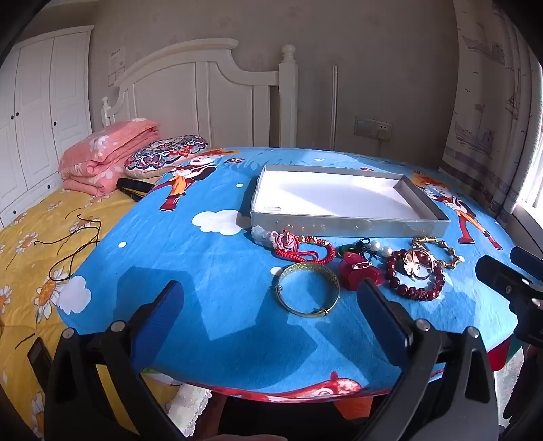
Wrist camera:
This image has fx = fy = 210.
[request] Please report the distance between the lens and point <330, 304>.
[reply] Depth: 17.6 cm.
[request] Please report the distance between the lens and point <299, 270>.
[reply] Depth: 21.2 cm.
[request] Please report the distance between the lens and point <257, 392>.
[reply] Depth: 11.3 cm.
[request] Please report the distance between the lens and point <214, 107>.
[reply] Depth: 91.7 cm.
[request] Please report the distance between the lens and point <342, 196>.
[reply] Depth: 33.9 cm.
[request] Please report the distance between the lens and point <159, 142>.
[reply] Depth: 81.4 cm.
